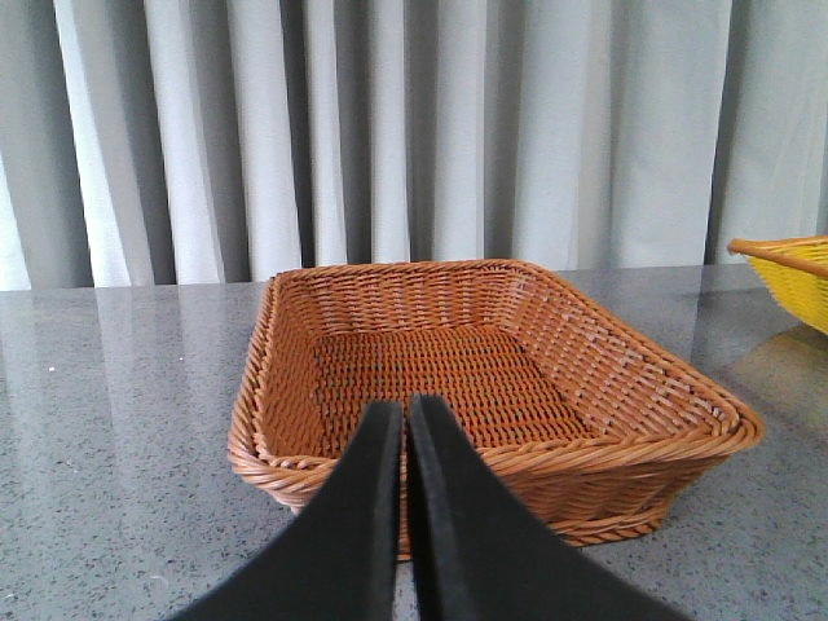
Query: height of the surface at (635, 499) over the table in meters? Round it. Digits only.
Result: 0.03
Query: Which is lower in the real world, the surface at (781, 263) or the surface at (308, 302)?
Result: surface at (308, 302)
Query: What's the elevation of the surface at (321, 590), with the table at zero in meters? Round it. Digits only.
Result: 0.16
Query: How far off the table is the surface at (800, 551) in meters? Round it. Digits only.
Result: 0.00
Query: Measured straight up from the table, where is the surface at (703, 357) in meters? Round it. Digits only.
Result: 0.00
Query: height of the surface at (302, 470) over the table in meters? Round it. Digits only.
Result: 0.07
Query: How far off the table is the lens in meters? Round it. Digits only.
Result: 0.20
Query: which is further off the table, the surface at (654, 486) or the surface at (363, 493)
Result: surface at (363, 493)
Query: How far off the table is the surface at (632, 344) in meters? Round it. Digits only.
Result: 0.06
